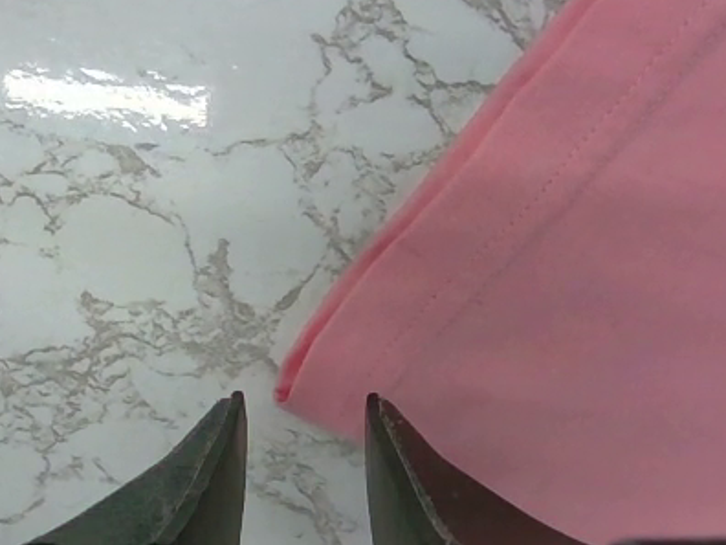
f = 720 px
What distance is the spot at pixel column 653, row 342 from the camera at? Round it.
Approximately 17 centimeters
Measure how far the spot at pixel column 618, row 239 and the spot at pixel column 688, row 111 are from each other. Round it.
Approximately 3 centimeters
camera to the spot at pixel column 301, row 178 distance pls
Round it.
Approximately 16 centimeters
